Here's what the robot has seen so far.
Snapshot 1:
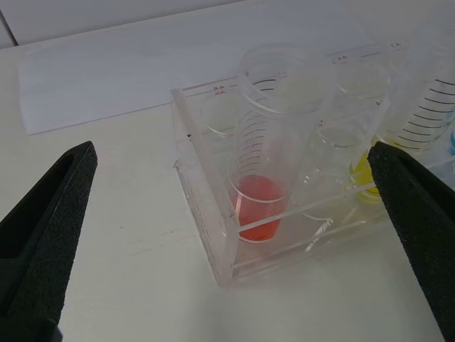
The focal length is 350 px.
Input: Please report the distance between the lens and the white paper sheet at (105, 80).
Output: 0.273 metres
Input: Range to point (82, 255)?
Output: 0.199 metres
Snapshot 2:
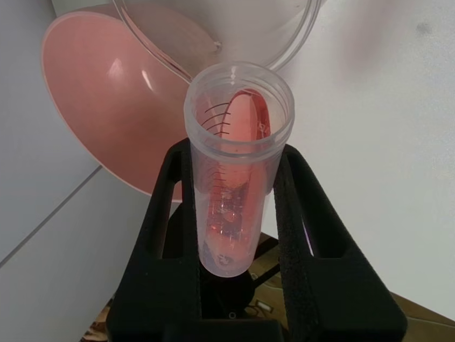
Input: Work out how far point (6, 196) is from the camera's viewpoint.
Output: 0.328 metres
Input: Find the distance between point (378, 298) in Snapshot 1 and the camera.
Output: 0.199 metres
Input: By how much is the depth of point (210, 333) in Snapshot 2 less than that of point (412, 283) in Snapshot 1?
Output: 0.143 metres
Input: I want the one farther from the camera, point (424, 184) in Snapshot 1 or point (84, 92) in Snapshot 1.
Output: point (84, 92) in Snapshot 1
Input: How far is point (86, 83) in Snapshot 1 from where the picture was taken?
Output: 0.270 metres
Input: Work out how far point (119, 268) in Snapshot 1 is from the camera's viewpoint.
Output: 0.197 metres
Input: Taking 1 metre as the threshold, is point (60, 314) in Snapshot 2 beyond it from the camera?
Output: no
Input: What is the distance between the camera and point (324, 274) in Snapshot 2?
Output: 0.075 metres
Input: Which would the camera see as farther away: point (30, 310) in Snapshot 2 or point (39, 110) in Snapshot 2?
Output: point (30, 310) in Snapshot 2
